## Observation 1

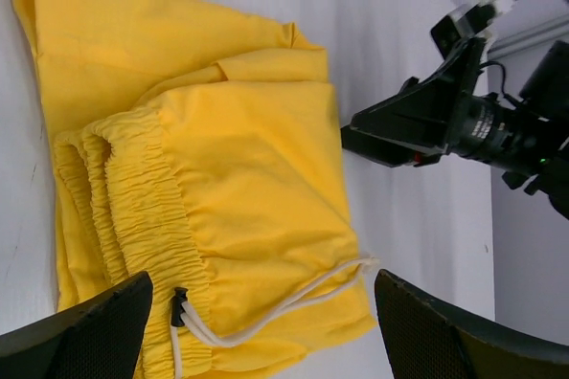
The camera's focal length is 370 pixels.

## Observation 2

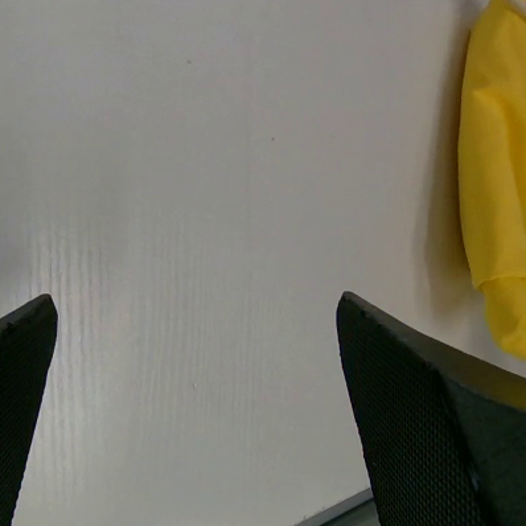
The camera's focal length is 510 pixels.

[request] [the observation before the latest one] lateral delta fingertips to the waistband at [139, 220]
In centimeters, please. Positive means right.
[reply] -7.2
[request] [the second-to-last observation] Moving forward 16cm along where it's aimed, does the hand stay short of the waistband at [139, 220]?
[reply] No
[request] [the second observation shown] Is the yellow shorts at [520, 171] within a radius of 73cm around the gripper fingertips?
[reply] Yes
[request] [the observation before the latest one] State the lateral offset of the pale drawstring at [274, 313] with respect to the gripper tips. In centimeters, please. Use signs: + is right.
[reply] 1.1
